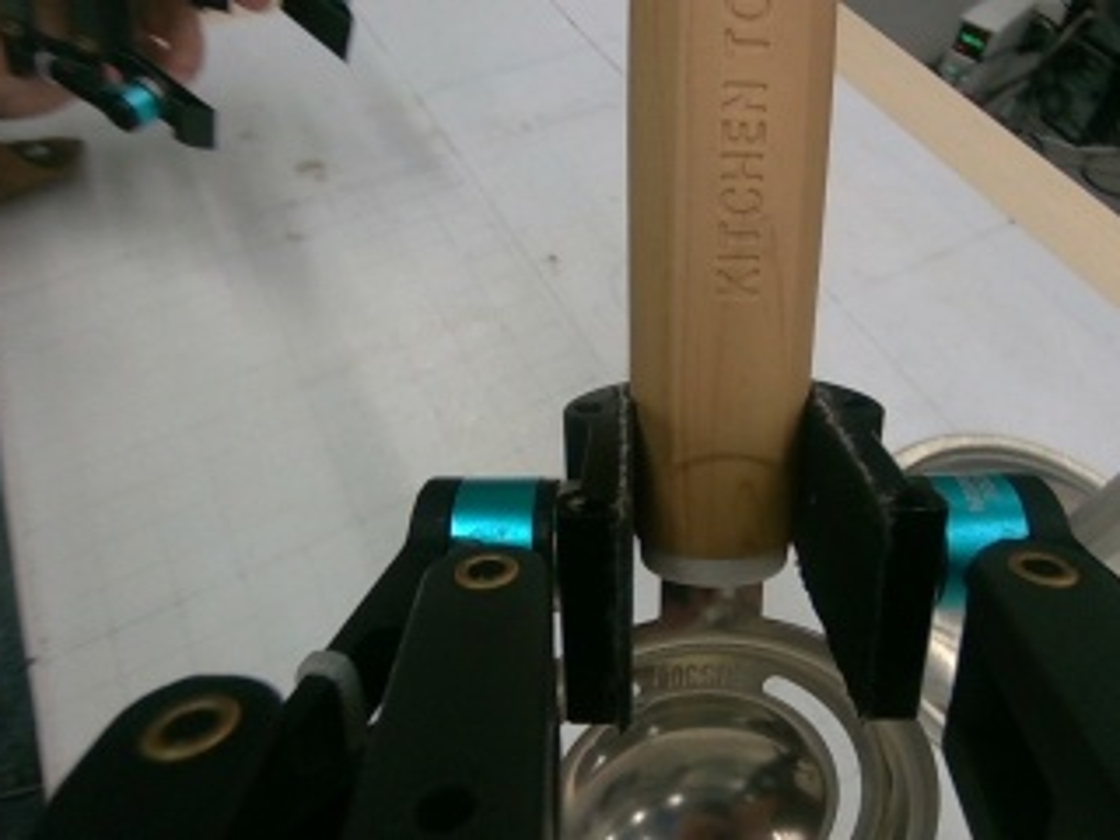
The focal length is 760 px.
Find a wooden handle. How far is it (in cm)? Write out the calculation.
Position in the image: (729, 264)
Endpoints: (631, 294), (817, 294)
Span in pixels = 817 - 631 = 186 px
True span ≈ 2.3 cm
Distance from the camera = focal length · true span / span in pixels = 760 · 2.3 / 186 = 9.4 cm
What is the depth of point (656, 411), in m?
0.099
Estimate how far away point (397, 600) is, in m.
0.073
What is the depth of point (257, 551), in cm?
30.3
